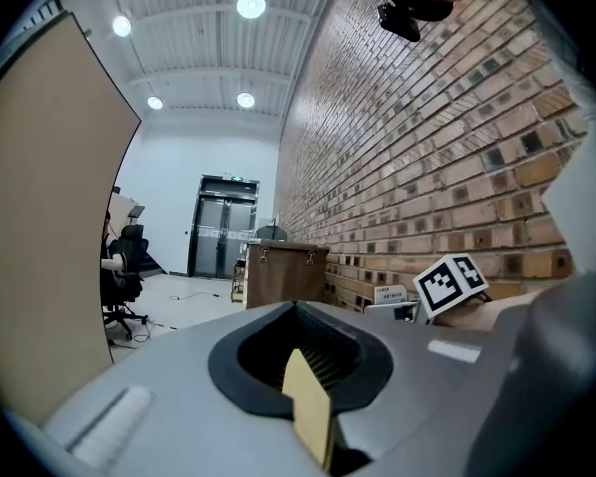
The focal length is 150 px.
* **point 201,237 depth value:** 3.82 meters
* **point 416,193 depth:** 0.40 meters
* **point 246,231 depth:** 4.19 meters
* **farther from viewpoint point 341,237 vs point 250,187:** point 250,187
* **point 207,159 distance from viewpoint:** 3.82 meters
